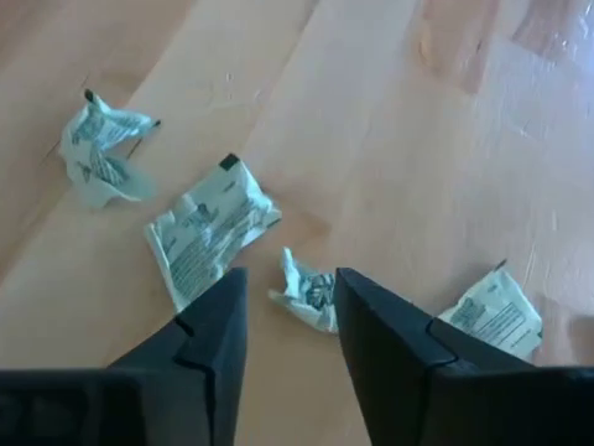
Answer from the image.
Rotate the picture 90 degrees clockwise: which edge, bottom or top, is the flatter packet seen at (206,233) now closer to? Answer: Top.
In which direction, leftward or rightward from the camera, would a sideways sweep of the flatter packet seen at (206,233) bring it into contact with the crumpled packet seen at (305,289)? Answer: Rightward.
